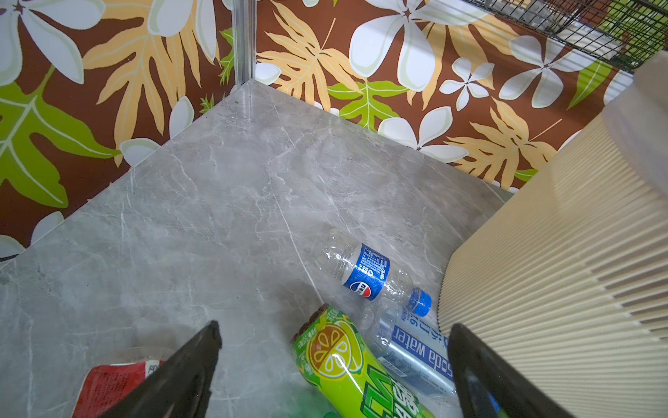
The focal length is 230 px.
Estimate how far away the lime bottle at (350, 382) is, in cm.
20.4
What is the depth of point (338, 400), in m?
0.21
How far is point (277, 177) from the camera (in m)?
0.41
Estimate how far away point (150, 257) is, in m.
0.28
